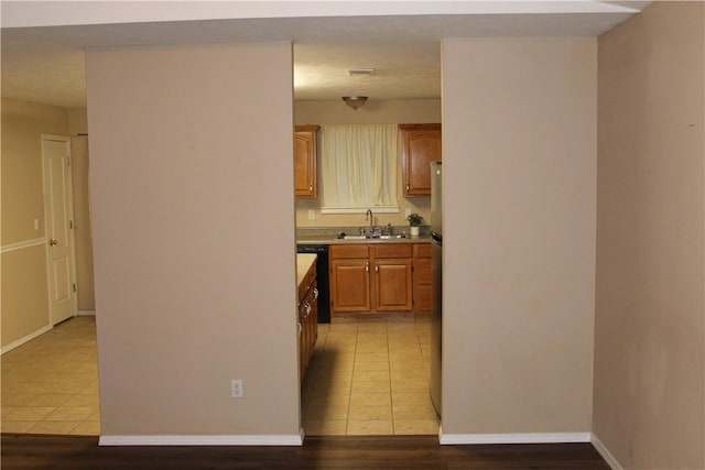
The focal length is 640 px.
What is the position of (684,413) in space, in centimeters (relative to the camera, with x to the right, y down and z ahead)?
(137, 74, 263)

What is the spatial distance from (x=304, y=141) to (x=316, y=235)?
1.11 metres

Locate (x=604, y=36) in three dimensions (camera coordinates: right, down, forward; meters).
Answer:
(1.35, -1.06, 3.41)

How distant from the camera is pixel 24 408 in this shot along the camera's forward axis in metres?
4.42

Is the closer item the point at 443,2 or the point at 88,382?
the point at 443,2

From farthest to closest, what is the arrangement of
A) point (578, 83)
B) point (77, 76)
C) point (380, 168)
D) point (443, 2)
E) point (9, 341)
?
point (380, 168) → point (9, 341) → point (77, 76) → point (578, 83) → point (443, 2)

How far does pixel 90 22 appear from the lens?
10.2 ft

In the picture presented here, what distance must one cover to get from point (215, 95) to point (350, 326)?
3684 millimetres

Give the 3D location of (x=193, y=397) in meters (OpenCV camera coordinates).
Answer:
(-0.94, 0.97, 3.78)

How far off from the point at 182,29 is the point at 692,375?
9.28 feet

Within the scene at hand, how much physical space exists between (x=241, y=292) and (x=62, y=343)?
3.26 metres

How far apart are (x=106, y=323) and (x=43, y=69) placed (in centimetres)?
187

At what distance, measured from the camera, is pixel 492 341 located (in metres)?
3.68

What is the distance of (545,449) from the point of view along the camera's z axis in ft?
11.9

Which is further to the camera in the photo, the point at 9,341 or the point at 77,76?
the point at 9,341

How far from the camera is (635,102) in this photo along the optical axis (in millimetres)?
3041

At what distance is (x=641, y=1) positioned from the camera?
283cm

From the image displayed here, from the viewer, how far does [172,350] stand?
3.77m

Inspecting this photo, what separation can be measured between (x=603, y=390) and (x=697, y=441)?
1.01m

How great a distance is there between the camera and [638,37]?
2996 millimetres

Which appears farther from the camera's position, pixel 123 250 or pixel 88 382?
pixel 88 382

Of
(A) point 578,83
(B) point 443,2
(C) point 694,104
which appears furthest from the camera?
(A) point 578,83

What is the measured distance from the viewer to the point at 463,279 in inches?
144
